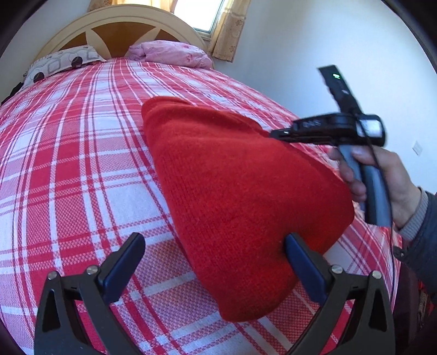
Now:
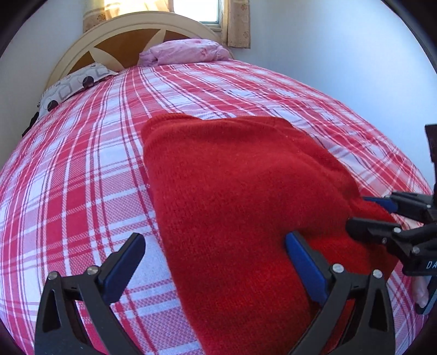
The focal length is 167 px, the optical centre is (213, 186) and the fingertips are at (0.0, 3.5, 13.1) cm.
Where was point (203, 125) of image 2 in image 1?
[198, 109]
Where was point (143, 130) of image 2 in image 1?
[143, 106]
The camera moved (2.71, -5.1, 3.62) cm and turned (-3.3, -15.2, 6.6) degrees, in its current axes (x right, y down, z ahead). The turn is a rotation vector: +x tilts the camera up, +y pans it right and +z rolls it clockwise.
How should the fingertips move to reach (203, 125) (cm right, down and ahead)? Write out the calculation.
Match in image 1: (198, 109)
Lens distortion: too large to triangulate
Estimated depth ≈ 16.3 cm
Right of the camera ≈ -1.0 cm
Down from the camera ≈ -6.3 cm
Offset = (right, down, depth) − fingertips = (-1.0, -6.3, 16.3) − (0.0, 3.5, 13.1) = (-1.0, -9.8, 3.2) cm
If I closed now, would that point be between the fingertips? no
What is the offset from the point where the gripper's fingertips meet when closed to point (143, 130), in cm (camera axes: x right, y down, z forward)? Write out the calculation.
Match in image 1: (143, 106)
Lens distortion: too large to triangulate
Estimated depth ≈ 18.6 cm
Right of the camera ≈ -8.7 cm
Down from the camera ≈ -6.9 cm
Offset = (right, down, depth) − fingertips = (-8.7, -6.9, 18.6) − (0.0, 3.5, 13.1) = (-8.7, -10.4, 5.5) cm
If I closed now, would that point be between the fingertips? no
